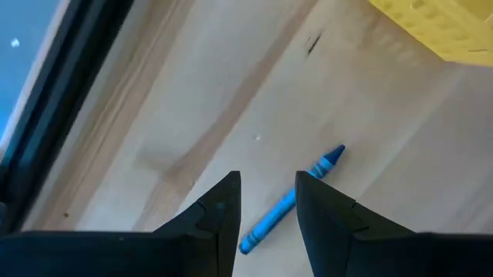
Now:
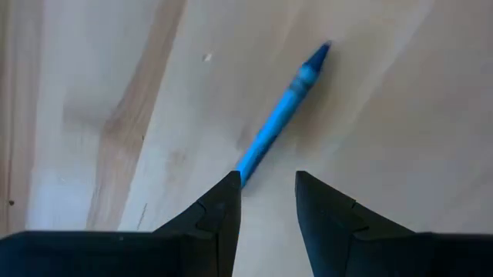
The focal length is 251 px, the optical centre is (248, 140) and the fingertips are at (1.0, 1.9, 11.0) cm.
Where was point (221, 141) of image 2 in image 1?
[253, 198]
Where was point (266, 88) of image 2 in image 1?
[294, 166]
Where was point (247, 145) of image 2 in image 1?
[272, 205]
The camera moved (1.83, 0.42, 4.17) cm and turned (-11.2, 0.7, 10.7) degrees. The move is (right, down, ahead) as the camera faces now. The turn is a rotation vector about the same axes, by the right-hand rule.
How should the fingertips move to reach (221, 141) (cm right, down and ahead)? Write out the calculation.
Match in image 1: (253, 198)
Lens distortion: small
With the camera's turn undone = (253, 198) rotated by (11.2, -0.7, -10.7) degrees = (256, 147)
Parallax in x = 256 − 221 = 35 px
Pixels from centre = 256 − 248 = 8 px
Depth = (focal length × move right − pixels from centre × move ahead) / parallax = (251 × 1.83 − 8 × 4.17) / 35 = (459.33 − 33.36) / 35 = 425.97 / 35 = 12.2 cm
Right of the camera = (x − centre x) × depth / focal length = (221 − 248) × 12.2 / 251 = -1.3 cm
Down from the camera = (y − centre y) × depth / focal length = (141 − 140) × 12.2 / 251 = 0.0 cm
Offset = (right, down, depth) − fingertips = (-1.3, 0.0, 12.2) − (1.0, 1.9, 11.0) = (-2.3, -1.9, 1.2) cm
Between the fingers? no
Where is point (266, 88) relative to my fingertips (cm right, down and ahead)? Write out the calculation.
Match in image 1: (294, 166)
Lens distortion: small
With the camera's turn undone = (294, 166) rotated by (11.2, -0.7, -10.7) degrees = (290, 108)
Parallax in x = 290 − 266 = 24 px
Pixels from centre = 290 − 248 = 42 px
Depth = (focal length × move right − pixels from centre × move ahead) / parallax = (251 × 1.83 − 42 × 4.17) / 24 = (459.33 − 175.14) / 24 = 284.19 / 24 = 11.8 cm
Right of the camera = (x − centre x) × depth / focal length = (266 − 248) × 11.8 / 251 = 0.8 cm
Down from the camera = (y − centre y) × depth / focal length = (88 − 140) × 11.8 / 251 = -2.4 cm
Offset = (right, down, depth) − fingertips = (0.8, -2.4, 11.8) − (1.0, 1.9, 11.0) = (-0.2, -4.3, 0.8) cm
Between the fingers? no
